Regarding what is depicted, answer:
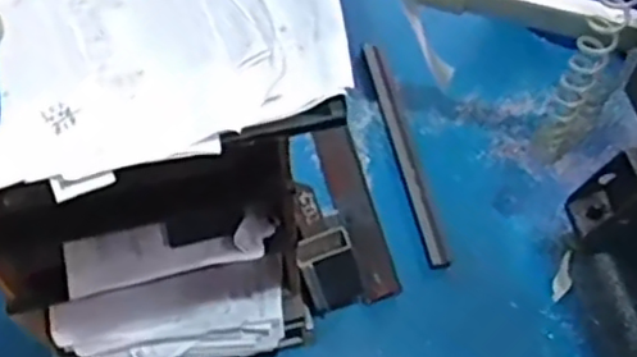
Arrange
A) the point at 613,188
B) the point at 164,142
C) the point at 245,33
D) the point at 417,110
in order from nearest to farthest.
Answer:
the point at 164,142
the point at 245,33
the point at 613,188
the point at 417,110

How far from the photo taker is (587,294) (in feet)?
5.449

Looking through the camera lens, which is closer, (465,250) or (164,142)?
(164,142)

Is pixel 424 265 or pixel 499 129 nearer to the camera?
pixel 424 265

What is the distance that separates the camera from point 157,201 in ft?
4.045

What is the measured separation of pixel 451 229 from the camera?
1.739 meters

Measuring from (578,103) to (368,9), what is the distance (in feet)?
2.409

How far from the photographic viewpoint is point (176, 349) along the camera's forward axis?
1418 mm

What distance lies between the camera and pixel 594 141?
6.007 ft

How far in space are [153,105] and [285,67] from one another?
0.160 metres

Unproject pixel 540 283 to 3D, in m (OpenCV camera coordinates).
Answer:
(0.475, 0.225, 1.674)

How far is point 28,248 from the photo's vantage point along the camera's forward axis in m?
1.160

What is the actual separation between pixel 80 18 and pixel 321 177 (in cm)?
88.8

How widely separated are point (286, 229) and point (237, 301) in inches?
7.86

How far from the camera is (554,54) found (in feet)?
6.560

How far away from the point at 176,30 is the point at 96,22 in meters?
0.102

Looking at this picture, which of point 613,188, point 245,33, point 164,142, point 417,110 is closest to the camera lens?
point 164,142

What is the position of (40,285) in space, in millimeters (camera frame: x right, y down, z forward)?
(-423, 164, 1219)

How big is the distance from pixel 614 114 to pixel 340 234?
84.6cm

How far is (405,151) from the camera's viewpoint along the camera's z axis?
5.985 feet

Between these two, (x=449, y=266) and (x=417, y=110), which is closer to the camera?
(x=449, y=266)

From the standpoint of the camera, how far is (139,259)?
1246mm

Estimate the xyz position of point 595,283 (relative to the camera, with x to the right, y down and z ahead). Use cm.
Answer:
(59.5, 22.6, 167.7)
